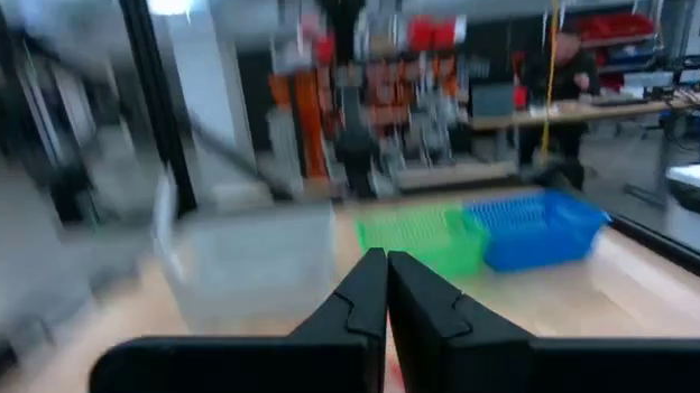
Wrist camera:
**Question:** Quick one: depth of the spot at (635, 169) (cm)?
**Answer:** ~312.6 cm

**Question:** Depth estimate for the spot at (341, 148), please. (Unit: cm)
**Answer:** ~70.8 cm

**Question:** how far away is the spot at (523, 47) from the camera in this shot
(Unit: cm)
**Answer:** ~406.8 cm

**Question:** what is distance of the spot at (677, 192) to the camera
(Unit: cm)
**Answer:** ~139.0 cm

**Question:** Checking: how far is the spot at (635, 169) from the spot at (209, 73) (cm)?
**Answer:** ~433.6 cm

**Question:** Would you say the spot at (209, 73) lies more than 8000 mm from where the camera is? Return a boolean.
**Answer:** false

